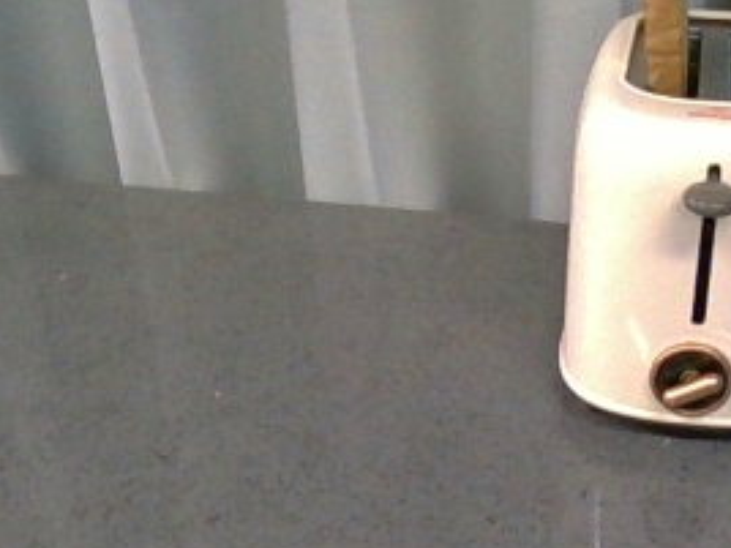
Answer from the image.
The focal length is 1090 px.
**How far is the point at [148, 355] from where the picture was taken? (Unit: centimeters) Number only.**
64.0

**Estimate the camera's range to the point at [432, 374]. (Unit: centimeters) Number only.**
59.9

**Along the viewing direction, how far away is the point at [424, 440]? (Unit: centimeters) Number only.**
54.2

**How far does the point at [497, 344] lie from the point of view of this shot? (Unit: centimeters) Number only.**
62.7

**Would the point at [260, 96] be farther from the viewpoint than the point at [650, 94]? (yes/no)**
yes

